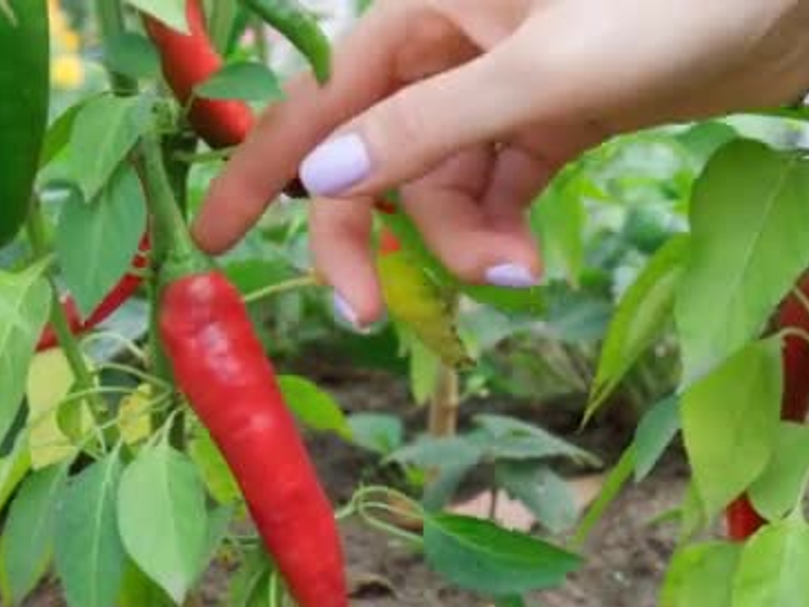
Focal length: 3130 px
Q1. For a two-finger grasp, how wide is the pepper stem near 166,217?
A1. 9 mm

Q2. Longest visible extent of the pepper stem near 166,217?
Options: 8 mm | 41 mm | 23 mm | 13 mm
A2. 41 mm

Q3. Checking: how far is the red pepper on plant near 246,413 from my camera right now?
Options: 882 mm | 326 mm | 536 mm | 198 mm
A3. 882 mm

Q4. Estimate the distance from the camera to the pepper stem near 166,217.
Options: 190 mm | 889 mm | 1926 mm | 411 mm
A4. 889 mm

